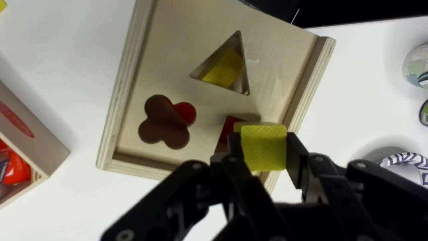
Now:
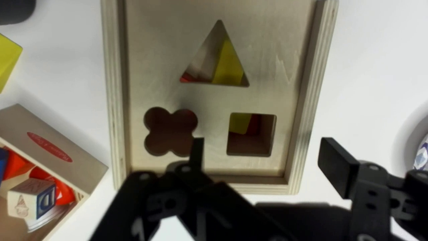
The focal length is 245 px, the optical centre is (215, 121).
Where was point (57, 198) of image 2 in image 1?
[7, 175]
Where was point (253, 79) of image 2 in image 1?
[254, 90]
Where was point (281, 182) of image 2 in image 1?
hidden
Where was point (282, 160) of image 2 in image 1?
hidden
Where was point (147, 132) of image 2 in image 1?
[145, 117]
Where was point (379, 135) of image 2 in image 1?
hidden
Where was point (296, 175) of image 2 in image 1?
[272, 184]
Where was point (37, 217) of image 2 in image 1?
out of view
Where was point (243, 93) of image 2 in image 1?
[242, 100]
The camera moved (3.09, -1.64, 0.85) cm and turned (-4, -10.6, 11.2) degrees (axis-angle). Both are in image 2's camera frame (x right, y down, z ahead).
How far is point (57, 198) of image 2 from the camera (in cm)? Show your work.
Match in image 1: (7, 175)
Lens distortion: small
Without the rotation = (7, 175) rotated by (4, 10.6, -11.2) degrees = (88, 182)
Shift in x = 88 - 57 = 31 px
Pixels from centre = 88 - 215 = -127 px
Depth = (focal length * move right - pixels from centre * move ahead) / shift = (245 * 3.09 - (-127) * 0.85) / 31 = (757.05 - (-107.95)) / 31 = 865 / 31 = 27.9 cm
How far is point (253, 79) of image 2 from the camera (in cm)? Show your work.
Match in image 1: (254, 90)
Lens distortion: small
Without the rotation = (254, 90) rotated by (4, 10.6, -11.2) degrees = (294, 59)
Shift in x = 294 - 253 = 41 px
Pixels from centre = 294 - 215 = 79 px
Depth = (focal length * move right - pixels from centre * move ahead) / shift = (245 * 3.09 - 79 * 0.85) / 41 = (757.05 - 67.15) / 41 = 689.9 / 41 = 16.8 cm
